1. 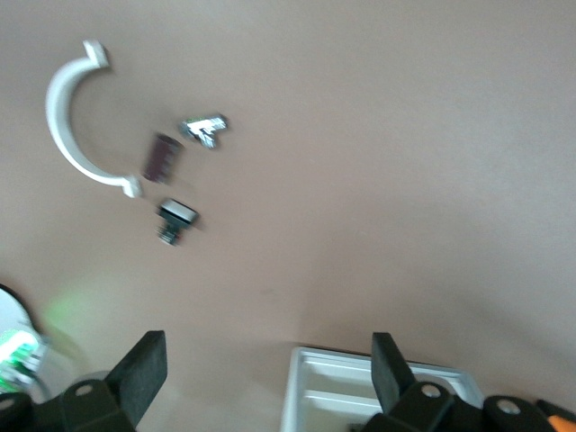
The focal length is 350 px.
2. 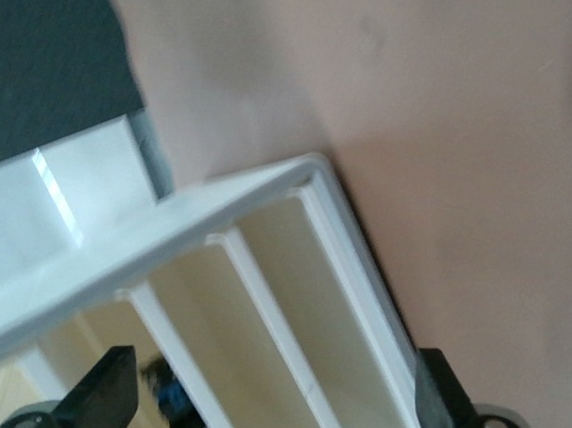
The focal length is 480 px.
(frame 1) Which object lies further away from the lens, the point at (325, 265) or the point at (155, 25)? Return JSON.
{"estimate": "point at (325, 265)"}

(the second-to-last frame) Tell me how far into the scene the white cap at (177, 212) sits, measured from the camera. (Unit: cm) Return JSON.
{"estimate_cm": 49}

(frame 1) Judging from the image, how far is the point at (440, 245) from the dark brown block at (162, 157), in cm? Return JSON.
{"estimate_cm": 41}

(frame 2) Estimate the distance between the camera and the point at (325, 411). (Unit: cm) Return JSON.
{"estimate_cm": 35}

